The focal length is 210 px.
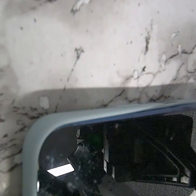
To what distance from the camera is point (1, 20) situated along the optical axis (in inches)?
2.70

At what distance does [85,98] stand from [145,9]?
0.183 feet

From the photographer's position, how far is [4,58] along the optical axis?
0.071 metres

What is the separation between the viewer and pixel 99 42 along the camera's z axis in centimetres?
10.1

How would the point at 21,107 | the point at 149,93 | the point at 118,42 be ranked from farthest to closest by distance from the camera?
the point at 149,93, the point at 118,42, the point at 21,107

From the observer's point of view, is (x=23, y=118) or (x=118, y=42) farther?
(x=118, y=42)

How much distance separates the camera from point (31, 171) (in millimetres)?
74

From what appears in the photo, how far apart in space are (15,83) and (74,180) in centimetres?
4.5

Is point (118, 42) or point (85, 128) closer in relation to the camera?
point (85, 128)

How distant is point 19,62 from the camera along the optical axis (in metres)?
0.075

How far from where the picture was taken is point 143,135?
0.379 ft

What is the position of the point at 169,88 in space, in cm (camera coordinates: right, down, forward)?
(4.7, -0.5, 15.3)

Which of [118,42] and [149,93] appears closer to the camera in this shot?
[118,42]

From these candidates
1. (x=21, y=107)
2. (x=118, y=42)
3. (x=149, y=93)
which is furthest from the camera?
(x=149, y=93)

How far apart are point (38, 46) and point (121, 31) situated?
47mm

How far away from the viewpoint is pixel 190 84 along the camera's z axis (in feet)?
0.570

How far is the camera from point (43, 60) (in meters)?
0.082

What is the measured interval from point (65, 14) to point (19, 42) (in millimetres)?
23

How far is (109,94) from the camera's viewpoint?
11.2 centimetres

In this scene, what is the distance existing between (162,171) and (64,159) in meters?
0.079

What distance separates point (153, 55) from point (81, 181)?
8.1 centimetres

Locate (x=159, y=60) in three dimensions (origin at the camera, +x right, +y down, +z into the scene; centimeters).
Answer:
(3.6, -2.0, 13.8)

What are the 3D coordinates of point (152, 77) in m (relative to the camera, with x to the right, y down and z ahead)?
(0.032, -0.010, 0.136)
